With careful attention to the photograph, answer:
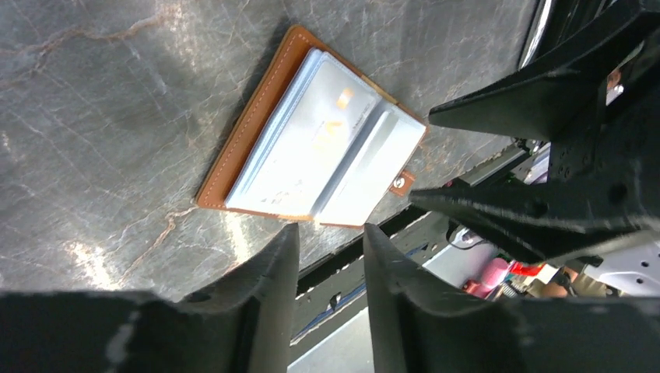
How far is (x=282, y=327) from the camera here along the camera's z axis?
4.11 inches

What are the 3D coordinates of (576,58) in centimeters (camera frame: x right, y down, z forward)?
(11.2, -6.0, 15.5)

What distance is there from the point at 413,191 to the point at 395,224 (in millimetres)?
157

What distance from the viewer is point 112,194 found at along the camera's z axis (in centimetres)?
14.8

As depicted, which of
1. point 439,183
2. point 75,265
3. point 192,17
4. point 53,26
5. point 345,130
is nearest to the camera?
point 53,26

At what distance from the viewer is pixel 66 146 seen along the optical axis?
0.126 metres

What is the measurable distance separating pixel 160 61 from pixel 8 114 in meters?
0.051

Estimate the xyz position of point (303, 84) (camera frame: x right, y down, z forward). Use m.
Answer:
(-0.016, -0.052, 0.169)

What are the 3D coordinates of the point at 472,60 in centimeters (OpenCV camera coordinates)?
(11.1, -10.4, 27.2)

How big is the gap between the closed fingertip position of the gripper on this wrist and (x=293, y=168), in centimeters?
6.1

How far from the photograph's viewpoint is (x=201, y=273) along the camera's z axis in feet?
0.691

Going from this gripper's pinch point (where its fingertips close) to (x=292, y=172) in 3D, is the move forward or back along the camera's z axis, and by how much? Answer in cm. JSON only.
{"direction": "forward", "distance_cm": 5.0}

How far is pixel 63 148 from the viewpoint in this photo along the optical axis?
0.126 m

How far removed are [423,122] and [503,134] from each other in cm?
7.2

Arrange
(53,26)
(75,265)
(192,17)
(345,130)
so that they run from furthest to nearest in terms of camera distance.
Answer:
(345,130) → (75,265) → (192,17) → (53,26)

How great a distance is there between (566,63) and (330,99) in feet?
0.382

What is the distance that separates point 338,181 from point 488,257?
0.633 metres

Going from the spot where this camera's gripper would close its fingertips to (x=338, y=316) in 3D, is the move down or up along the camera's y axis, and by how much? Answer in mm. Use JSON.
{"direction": "down", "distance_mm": 126}

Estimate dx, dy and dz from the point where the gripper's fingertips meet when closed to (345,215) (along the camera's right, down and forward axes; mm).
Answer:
(10, 3, 110)

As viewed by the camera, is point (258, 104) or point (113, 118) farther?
point (258, 104)

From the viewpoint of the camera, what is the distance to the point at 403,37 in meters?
0.209

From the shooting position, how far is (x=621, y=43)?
0.467 feet

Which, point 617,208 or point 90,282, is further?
point 90,282

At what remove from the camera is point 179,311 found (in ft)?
0.132

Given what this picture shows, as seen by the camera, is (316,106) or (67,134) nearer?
(67,134)

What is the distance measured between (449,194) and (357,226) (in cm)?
12.7

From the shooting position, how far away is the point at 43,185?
129 mm
